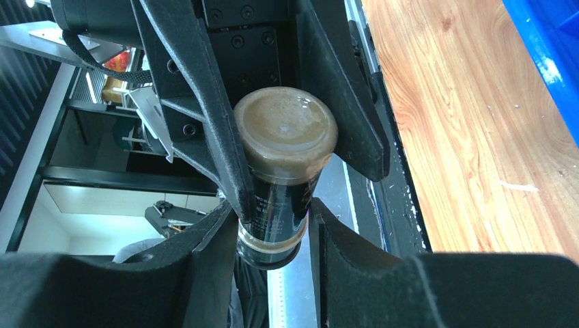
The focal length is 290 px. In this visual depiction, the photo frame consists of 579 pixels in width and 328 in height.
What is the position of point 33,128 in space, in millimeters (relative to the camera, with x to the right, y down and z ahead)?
(-3362, -446, 3861)

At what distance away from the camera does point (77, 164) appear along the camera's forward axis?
427.9 cm

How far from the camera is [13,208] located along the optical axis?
3.467 meters

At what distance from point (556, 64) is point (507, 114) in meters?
0.114

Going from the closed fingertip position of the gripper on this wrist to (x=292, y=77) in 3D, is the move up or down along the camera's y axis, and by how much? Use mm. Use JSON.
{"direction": "up", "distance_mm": 61}

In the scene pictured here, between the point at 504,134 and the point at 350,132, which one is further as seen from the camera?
the point at 504,134

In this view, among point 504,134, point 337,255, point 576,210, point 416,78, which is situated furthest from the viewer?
point 416,78

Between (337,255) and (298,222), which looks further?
(298,222)

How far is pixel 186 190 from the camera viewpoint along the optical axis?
445.1 cm

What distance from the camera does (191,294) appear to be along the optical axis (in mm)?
67

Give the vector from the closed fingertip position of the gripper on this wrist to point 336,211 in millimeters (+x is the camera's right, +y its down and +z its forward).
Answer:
(95, 69, 381)

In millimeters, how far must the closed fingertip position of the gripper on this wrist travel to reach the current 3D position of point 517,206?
234

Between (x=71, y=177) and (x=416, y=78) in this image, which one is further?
(x=71, y=177)

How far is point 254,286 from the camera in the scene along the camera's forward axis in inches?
44.54

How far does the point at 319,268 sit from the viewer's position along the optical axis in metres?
0.090

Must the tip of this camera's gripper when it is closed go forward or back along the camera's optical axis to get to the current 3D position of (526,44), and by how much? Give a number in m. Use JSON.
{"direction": "forward", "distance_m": 0.037}

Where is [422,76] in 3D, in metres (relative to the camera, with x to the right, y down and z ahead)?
(0.176, -0.110, 0.376)

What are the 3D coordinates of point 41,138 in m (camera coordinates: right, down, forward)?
(-3.251, -0.318, 3.848)

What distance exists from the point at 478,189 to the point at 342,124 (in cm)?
25.2

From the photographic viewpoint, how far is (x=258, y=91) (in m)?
0.105

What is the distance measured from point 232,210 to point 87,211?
4.995 meters

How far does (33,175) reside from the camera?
12.029 feet

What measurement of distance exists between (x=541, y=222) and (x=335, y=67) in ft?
0.803

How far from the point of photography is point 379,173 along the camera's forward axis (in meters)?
0.096

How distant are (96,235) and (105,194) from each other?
68.1 centimetres

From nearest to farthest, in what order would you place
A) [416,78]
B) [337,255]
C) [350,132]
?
[337,255], [350,132], [416,78]

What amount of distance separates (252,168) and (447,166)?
0.985 ft
